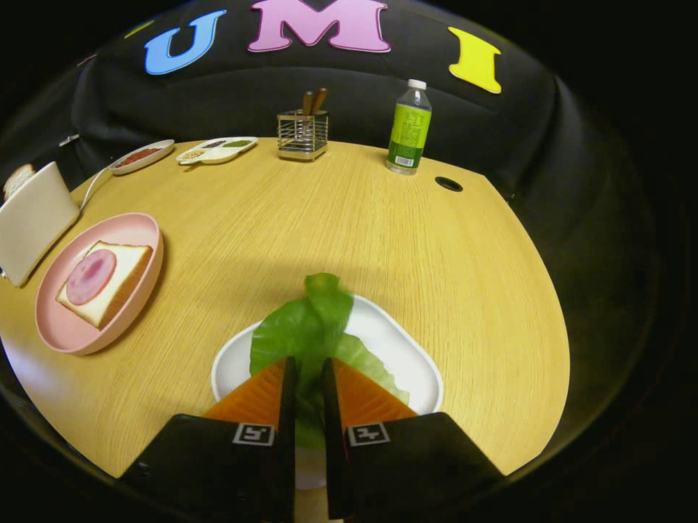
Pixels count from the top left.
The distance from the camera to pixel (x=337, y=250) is 24.7 cm.
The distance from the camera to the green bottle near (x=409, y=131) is 33.8 cm.
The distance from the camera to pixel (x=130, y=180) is 34.3 cm.
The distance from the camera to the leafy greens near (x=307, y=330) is 15.8 cm.
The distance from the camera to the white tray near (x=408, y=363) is 16.0 cm.
